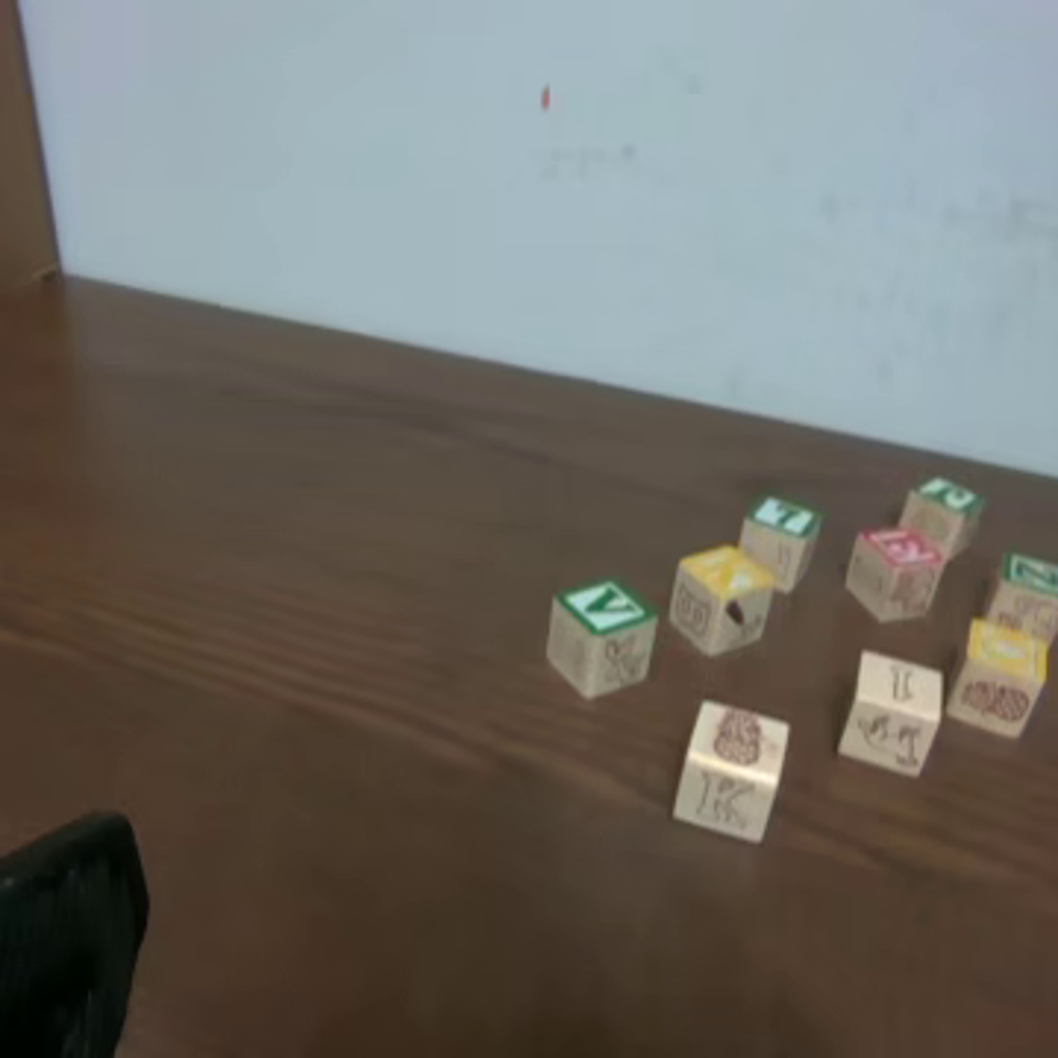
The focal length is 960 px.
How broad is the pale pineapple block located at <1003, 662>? Approximately 2.9 centimeters
